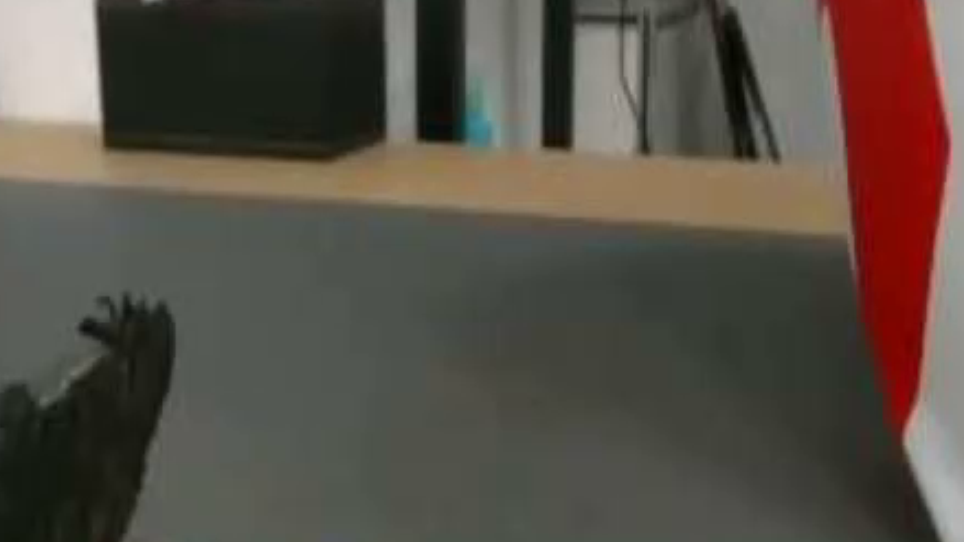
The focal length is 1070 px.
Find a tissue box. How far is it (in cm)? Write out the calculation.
Position in the image: (264, 69)
Edges: (99, 74), (383, 74)
Span in pixels = 383 - 99 = 284 px
True span ≈ 22.5 cm
Depth = focal length · true span / span in pixels = 1070 · 22.5 / 284 = 84.8 cm
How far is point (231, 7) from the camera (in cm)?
81.8
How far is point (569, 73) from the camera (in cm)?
162.5
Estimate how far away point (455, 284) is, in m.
0.52
